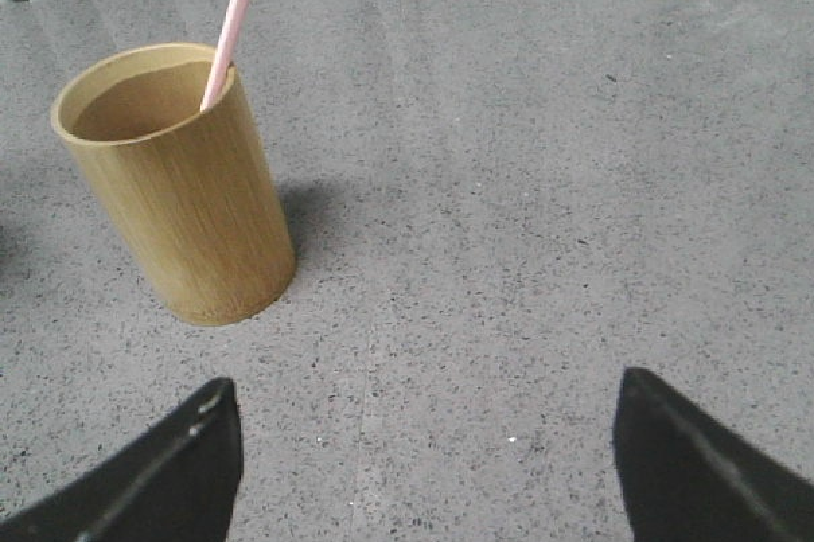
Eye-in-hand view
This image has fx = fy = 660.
depth to the bamboo cup (inches) = 11.2
the bamboo cup L/R = left
